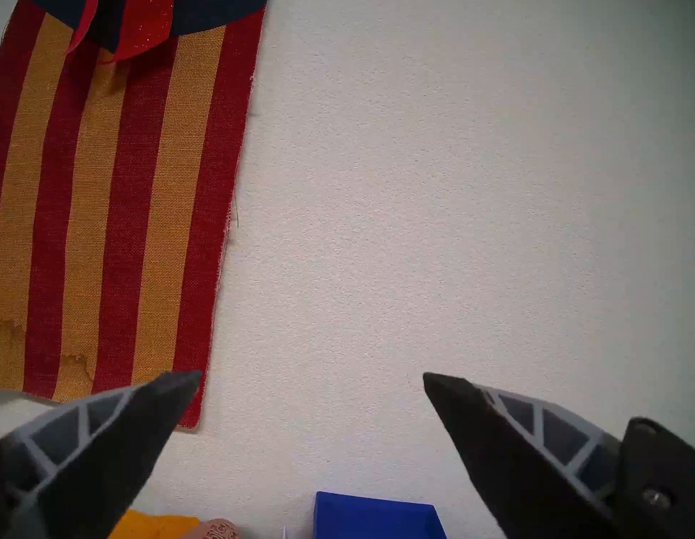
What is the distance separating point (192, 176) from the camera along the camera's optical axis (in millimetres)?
380

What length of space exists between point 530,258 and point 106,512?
0.51 meters

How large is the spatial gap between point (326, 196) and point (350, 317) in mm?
151

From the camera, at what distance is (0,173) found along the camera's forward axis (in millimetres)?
332

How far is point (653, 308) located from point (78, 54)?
35.18 inches

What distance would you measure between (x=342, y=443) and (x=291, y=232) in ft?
0.95

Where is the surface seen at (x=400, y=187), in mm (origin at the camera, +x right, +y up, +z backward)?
(66, 99, -430)

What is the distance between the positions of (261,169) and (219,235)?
92 mm

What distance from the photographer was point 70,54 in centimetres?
33.7

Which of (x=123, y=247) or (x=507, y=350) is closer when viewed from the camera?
(x=123, y=247)

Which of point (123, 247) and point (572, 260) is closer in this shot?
point (123, 247)

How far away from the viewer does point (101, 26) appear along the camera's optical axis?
1.108ft

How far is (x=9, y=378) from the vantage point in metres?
0.35

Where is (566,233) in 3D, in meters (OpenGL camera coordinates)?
(0.301, 0.051, -0.475)

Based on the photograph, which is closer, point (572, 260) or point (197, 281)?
point (197, 281)

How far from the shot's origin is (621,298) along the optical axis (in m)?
0.51

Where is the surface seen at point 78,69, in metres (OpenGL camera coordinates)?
(-0.311, 0.241, -0.341)

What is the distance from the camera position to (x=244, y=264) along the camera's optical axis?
1.341 feet

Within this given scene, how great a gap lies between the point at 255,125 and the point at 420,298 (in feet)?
0.95

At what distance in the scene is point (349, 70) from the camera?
405 millimetres

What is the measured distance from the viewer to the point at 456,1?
416 mm
